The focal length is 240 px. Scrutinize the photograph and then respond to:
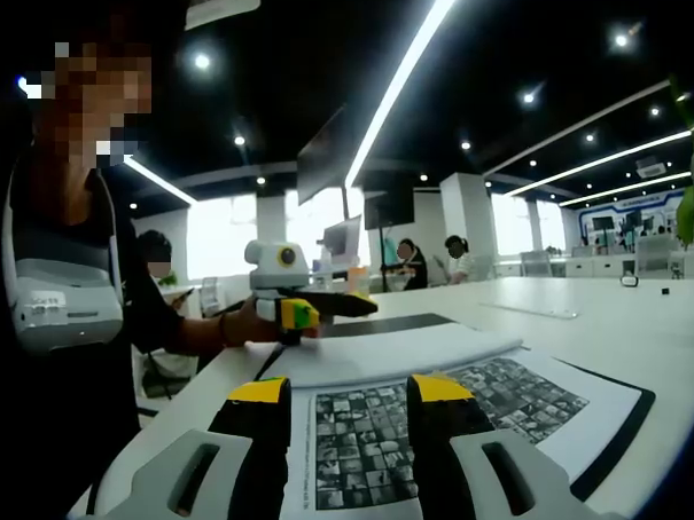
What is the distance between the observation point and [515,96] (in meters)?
2.05

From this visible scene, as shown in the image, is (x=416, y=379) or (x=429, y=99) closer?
(x=416, y=379)

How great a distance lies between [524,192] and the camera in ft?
15.72

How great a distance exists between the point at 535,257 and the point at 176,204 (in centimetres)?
630.5

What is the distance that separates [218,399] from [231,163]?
13.828 ft

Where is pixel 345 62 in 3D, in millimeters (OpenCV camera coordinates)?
(-17, -2018, 1874)

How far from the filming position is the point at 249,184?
4.30 m

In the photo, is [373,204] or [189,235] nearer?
[373,204]

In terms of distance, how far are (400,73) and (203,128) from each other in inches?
100.95

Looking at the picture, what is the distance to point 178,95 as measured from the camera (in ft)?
5.83

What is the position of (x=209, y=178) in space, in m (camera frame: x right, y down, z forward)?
(-2.459, -1.479, 3.685)

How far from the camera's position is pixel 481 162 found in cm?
396.1

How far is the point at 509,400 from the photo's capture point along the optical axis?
0.440ft

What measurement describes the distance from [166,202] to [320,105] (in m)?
3.90

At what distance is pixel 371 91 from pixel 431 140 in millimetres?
1546

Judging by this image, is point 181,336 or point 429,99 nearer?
point 181,336

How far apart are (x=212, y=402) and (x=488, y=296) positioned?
736 mm

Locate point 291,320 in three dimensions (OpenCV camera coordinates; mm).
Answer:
(-62, 67, 263)

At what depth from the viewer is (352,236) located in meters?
1.13

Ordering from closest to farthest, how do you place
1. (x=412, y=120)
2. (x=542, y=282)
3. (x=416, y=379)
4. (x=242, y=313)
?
(x=416, y=379), (x=242, y=313), (x=542, y=282), (x=412, y=120)

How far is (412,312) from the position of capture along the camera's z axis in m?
0.57

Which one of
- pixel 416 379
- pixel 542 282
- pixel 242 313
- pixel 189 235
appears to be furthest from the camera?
pixel 189 235

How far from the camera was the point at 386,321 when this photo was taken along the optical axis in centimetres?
49.4
